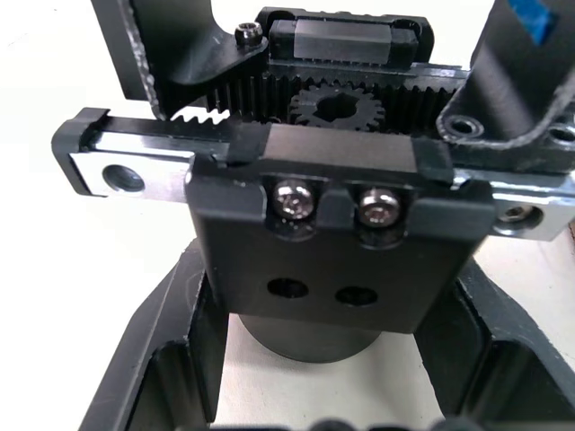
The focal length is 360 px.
What's the camera's distance to point (258, 22)? No need to be exact. Answer: 0.08 m.
distance camera point (316, 55)
No need to be exact. Answer: 0.07 m.
Pick the farther one: point (247, 389) or point (210, 390). Answer: Point (247, 389).
What's the distance between point (210, 390) and point (176, 110)? No need to be exact. Answer: 0.05 m.
distance from camera to point (312, 97)? No need to be exact. Answer: 0.06 m.
